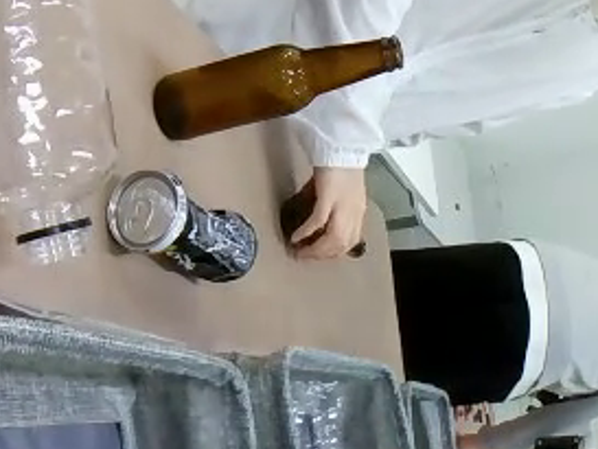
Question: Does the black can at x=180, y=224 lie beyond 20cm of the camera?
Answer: Yes

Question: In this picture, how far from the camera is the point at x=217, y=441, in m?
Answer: About 0.478m

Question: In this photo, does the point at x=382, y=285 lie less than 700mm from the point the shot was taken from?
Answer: No

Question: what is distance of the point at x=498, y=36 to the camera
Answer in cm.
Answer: About 93.6cm

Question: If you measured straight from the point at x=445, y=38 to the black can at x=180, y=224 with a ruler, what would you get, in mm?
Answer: About 545mm

